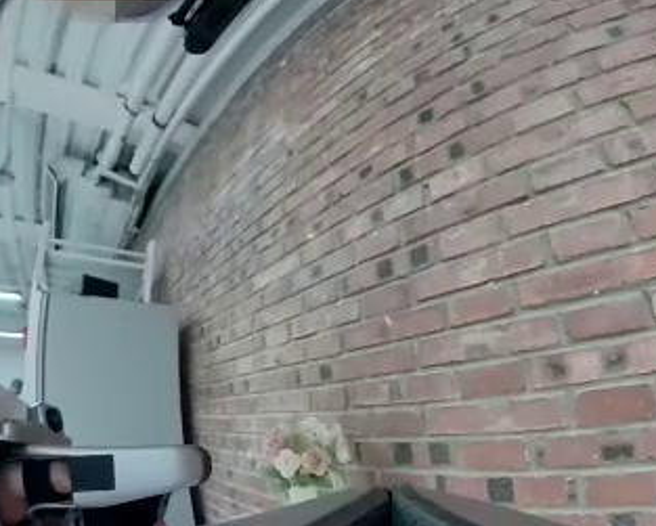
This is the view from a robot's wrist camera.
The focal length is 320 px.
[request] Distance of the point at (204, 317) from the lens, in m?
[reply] 1.283 meters
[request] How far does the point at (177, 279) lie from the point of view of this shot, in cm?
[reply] 165.7 centimeters
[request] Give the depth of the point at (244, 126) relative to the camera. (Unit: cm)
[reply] 141.3 centimeters
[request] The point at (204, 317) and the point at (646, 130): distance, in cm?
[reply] 143.1 centimeters
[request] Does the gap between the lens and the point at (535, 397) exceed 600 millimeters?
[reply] no
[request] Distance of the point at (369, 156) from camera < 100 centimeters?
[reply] yes
